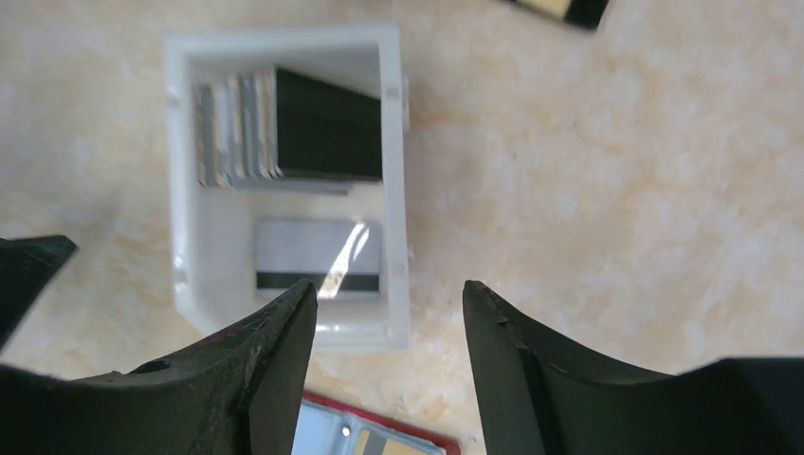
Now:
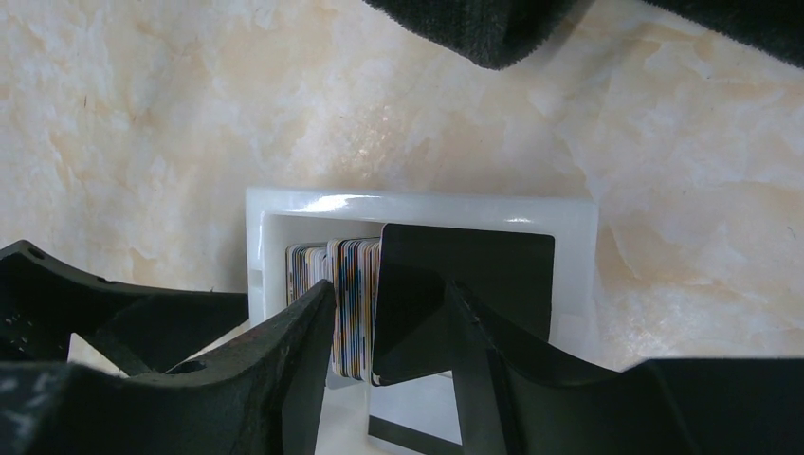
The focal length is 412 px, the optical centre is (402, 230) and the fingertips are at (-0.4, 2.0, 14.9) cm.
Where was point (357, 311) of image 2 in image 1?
[255, 122]
